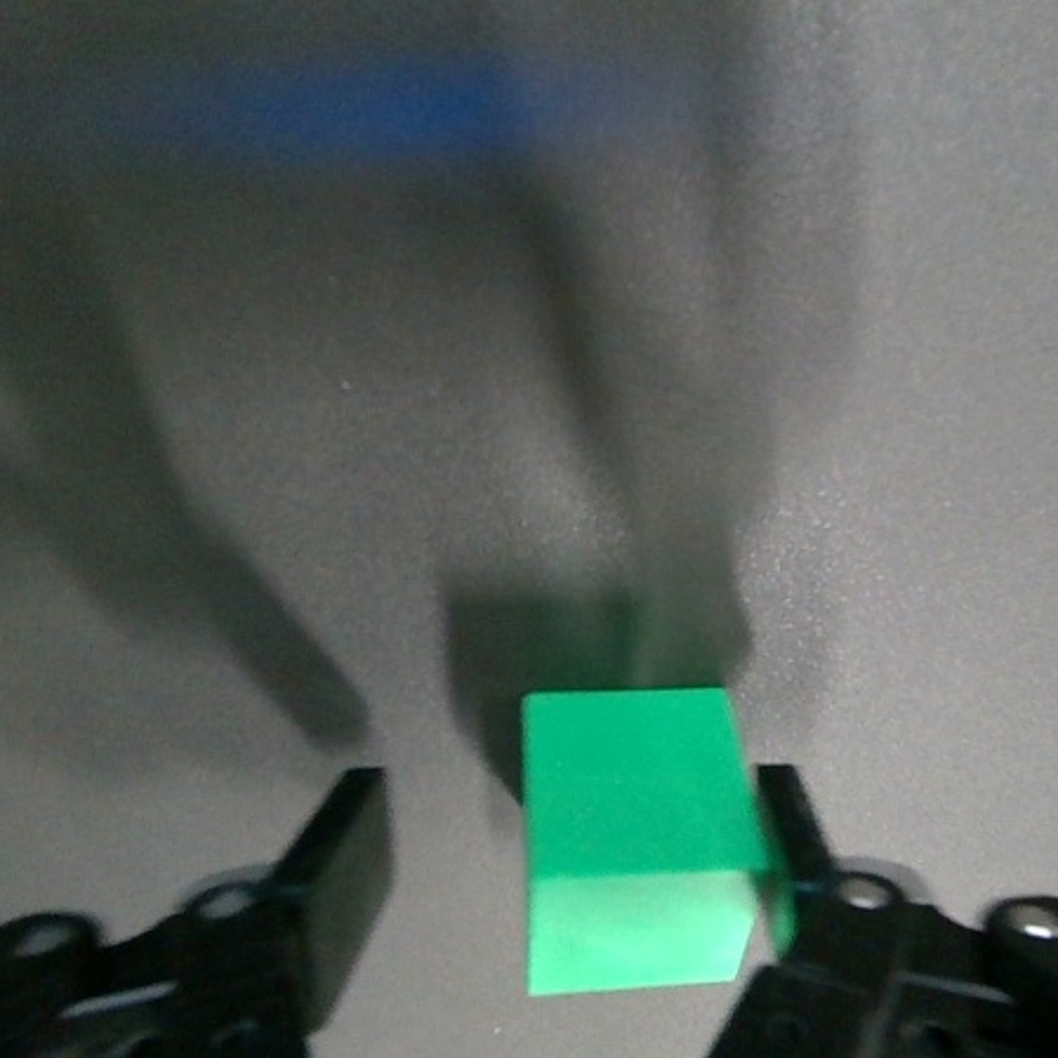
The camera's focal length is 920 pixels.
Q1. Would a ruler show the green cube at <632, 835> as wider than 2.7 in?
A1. No

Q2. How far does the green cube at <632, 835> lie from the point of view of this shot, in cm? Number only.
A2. 13.5

